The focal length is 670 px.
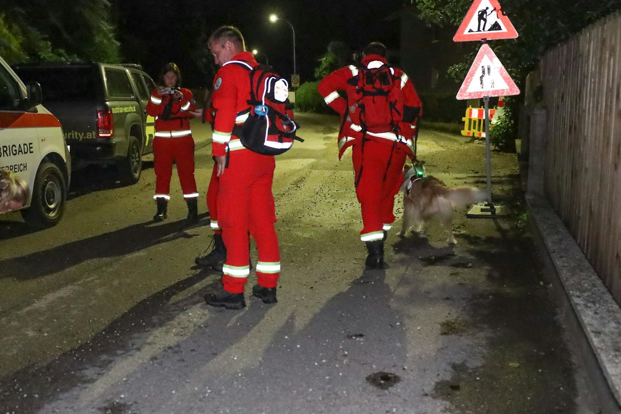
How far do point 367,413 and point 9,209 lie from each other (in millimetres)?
3178

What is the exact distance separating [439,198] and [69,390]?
4171 mm

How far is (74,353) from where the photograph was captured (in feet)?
13.6

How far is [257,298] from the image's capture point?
524 centimetres

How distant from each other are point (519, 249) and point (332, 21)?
7594 cm

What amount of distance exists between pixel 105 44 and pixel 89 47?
747mm

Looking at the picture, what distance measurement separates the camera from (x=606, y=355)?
11.4 ft

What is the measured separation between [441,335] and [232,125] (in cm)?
203

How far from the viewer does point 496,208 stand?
27.6ft

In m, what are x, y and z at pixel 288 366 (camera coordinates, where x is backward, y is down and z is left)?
(-3.96, 0.94, 0.13)

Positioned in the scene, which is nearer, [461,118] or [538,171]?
[538,171]

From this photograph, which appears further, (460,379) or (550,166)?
(550,166)

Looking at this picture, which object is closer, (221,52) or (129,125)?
(221,52)

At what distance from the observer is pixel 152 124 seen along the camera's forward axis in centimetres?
1206

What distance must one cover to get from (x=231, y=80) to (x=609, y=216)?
2797mm

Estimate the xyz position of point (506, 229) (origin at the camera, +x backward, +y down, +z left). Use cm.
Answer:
(-758, 26, -222)

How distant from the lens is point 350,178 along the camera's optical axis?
11600 mm

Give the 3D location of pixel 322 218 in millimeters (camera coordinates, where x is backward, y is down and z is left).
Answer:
(-8291, 139, -152)

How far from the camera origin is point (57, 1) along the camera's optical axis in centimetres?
1975

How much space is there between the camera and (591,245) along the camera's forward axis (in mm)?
5248

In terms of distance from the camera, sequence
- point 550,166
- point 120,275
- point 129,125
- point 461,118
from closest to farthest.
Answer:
point 120,275 < point 550,166 < point 129,125 < point 461,118

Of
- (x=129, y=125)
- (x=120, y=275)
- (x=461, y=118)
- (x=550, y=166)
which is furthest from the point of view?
(x=461, y=118)

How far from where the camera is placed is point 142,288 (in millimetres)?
5489
